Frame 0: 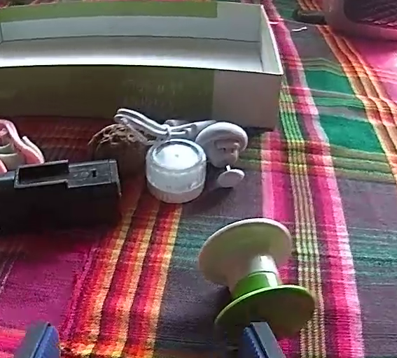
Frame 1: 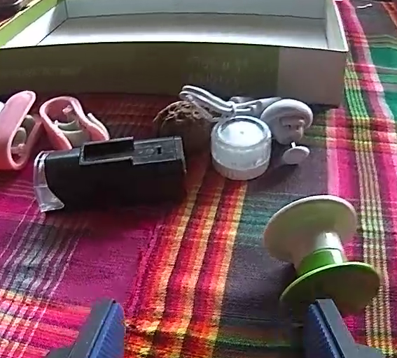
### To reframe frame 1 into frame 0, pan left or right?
Right

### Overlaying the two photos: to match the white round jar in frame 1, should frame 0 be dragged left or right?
Right

